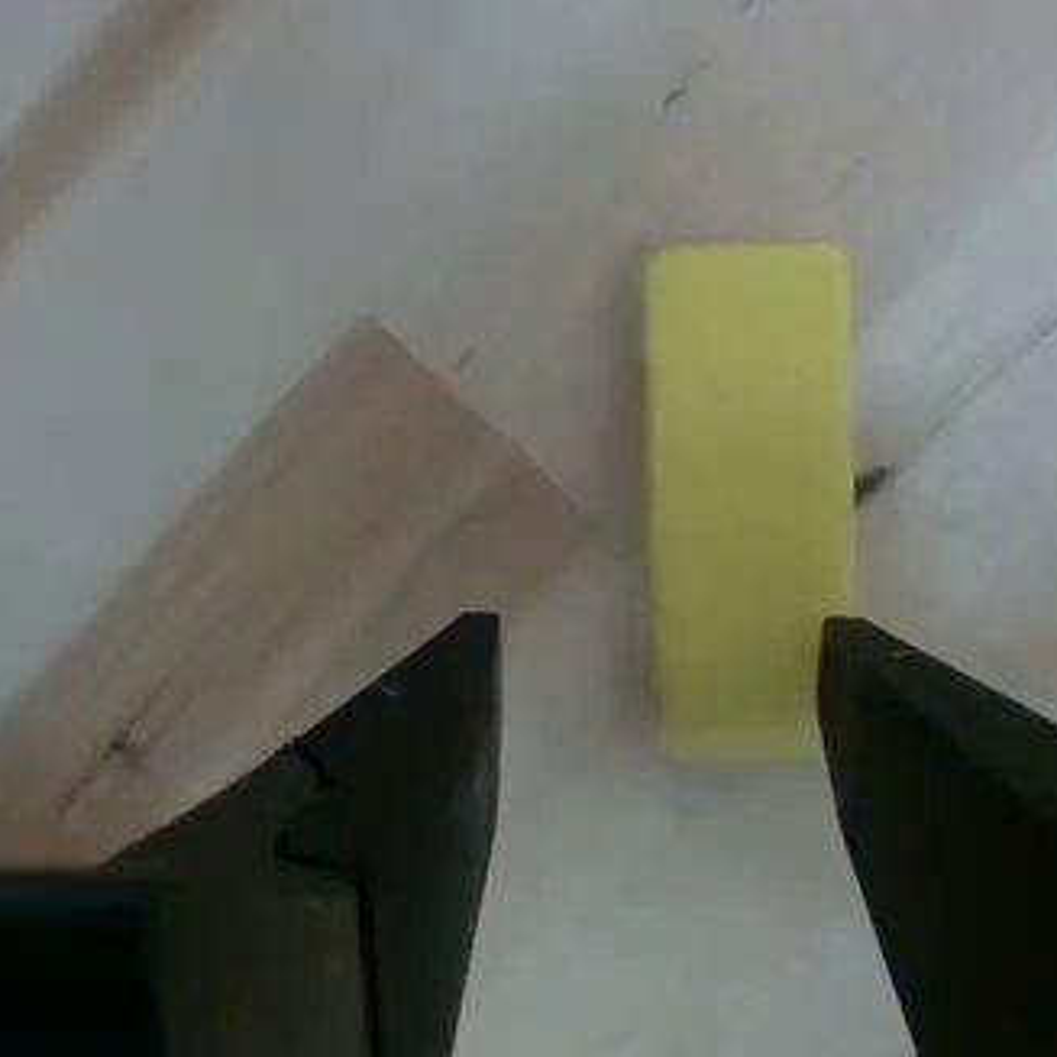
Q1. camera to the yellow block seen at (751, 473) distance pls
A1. 11.0 centimetres.

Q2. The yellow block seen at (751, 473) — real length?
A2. 5.5 centimetres.

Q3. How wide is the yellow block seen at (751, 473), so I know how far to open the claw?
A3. 2.1 centimetres.

